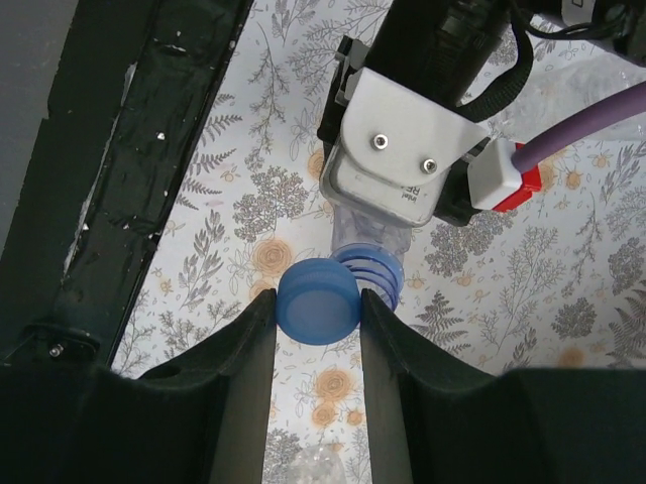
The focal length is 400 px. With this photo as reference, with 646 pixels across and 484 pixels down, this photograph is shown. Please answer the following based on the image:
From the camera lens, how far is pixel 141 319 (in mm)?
403

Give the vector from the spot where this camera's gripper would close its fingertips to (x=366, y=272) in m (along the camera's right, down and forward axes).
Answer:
(0.018, -0.009, 0.000)

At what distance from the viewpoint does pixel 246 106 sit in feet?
1.200

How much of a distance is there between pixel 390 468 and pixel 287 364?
37.5 cm

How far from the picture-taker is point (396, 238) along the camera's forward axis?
0.168 metres

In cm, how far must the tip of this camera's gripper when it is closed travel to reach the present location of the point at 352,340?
31.5

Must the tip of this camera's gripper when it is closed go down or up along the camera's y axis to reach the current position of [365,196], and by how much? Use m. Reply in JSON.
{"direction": "up", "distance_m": 0.037}

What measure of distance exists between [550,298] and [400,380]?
489mm

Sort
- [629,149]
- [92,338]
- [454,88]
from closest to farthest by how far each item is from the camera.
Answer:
[454,88] < [92,338] < [629,149]

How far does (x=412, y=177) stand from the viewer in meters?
0.140

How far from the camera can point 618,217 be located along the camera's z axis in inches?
18.36

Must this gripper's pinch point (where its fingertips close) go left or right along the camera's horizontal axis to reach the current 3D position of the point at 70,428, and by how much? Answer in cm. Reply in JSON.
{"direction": "left", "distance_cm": 2.0}

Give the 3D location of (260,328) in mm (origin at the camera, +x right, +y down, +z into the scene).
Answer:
(-16, 21, 103)

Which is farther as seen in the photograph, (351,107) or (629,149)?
(629,149)

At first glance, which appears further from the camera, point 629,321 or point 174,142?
point 629,321

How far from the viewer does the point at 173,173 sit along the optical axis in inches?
14.72

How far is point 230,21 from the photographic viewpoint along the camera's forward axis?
34.9 cm

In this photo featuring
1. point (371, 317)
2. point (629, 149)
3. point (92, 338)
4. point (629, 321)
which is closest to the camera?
point (371, 317)

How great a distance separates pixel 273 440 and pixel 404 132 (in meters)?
0.435

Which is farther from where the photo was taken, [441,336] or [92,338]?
[441,336]

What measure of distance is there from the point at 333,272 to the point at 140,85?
31.0 cm

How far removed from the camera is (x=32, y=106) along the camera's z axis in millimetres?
338

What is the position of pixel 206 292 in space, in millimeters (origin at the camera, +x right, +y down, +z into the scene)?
(-120, 48, 407)

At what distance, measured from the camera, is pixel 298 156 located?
1.266ft

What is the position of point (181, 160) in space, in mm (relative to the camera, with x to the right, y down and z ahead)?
(-134, -81, 372)

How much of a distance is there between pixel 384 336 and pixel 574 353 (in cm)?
53.2

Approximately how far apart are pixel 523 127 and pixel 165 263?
396 mm
